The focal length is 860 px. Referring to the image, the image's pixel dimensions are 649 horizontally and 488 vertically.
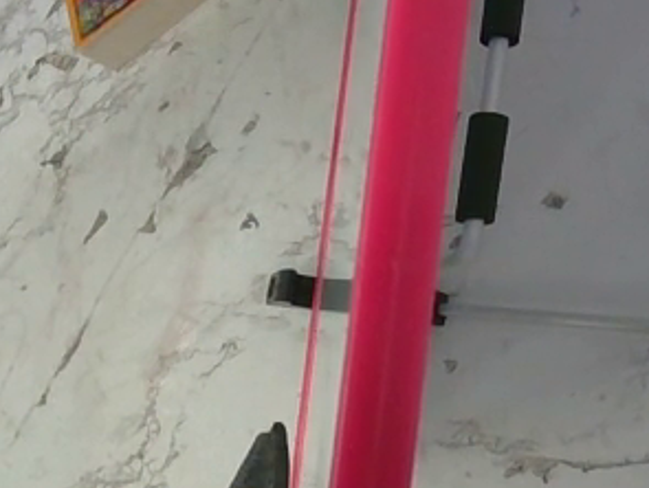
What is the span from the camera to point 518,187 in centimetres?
33.1

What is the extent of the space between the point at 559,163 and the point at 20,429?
1.000ft

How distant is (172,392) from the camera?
0.40 m

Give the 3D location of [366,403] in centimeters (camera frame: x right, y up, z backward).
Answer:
(0.4, -1.4, -7.5)

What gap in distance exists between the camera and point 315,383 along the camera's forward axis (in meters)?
0.36

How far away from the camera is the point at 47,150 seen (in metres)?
0.48

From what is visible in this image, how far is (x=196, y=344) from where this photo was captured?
0.40 metres

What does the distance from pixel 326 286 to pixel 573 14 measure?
0.14 meters

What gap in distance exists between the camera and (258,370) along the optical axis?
1.232ft

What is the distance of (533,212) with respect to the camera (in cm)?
32.6

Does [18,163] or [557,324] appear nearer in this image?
[557,324]

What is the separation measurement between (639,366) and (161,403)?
0.22m

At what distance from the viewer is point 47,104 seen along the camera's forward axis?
485 millimetres

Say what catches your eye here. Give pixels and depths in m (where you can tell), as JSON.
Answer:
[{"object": "wire stand", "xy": [621, 106]}, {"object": "marble table", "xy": [29, 304], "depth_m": 0.462}]

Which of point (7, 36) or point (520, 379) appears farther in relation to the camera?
point (7, 36)

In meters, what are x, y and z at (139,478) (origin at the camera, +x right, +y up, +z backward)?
(-0.088, -0.111, -0.398)

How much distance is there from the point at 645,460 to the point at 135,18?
310 millimetres

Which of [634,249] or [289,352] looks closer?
[634,249]
